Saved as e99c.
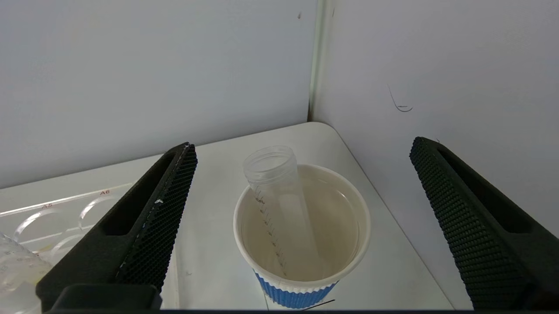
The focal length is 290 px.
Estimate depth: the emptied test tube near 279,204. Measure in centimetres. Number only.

17.3

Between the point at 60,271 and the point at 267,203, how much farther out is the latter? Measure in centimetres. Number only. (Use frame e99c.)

10.5

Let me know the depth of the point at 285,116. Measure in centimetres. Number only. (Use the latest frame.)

36.3

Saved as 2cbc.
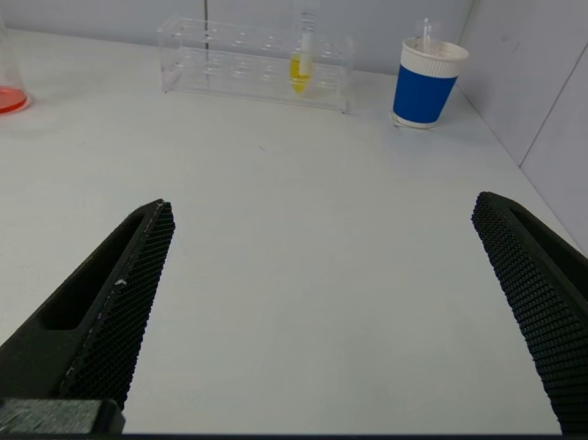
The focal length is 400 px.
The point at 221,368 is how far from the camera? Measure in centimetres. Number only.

22.5

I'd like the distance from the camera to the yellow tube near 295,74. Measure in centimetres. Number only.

50.3

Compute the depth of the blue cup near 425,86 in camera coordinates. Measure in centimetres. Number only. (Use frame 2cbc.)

46.5

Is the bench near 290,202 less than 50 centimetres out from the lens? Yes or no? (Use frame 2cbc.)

yes

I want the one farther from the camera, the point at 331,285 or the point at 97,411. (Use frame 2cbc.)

point at 331,285

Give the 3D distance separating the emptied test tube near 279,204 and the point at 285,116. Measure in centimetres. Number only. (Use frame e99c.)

20.7

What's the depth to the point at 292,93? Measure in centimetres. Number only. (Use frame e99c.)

34.3

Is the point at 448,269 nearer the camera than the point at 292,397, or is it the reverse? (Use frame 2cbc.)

point at 292,397

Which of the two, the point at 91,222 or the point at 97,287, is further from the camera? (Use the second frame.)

point at 91,222

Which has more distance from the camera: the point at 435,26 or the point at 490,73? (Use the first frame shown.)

point at 435,26

